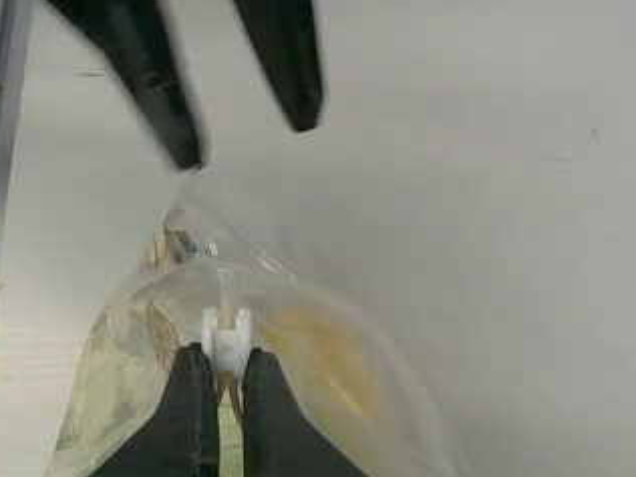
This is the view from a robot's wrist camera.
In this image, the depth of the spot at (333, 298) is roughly 42.2 cm.
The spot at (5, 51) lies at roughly 46.7 cm from the camera.
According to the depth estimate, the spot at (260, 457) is 9.2 cm from the camera.
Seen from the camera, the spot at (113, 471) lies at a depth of 8.6 cm.
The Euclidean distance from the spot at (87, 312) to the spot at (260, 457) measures 33.3 cm.
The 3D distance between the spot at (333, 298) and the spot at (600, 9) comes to 26.8 cm.
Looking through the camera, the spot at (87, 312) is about 40.4 cm away.
